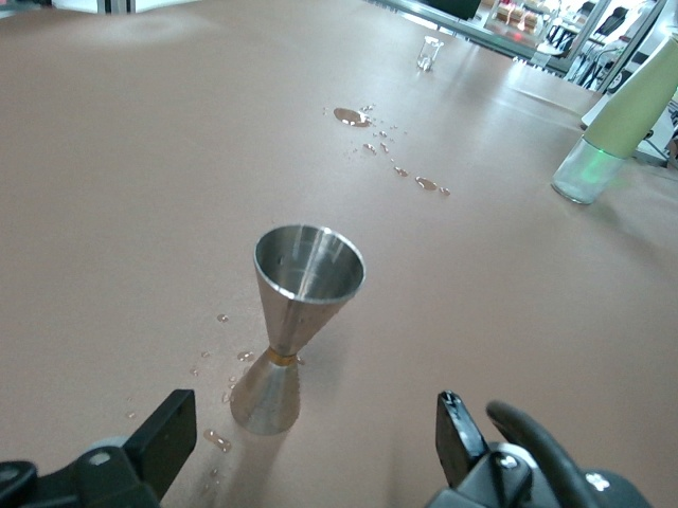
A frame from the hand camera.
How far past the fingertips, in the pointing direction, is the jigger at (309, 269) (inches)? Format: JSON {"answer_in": 1.4}
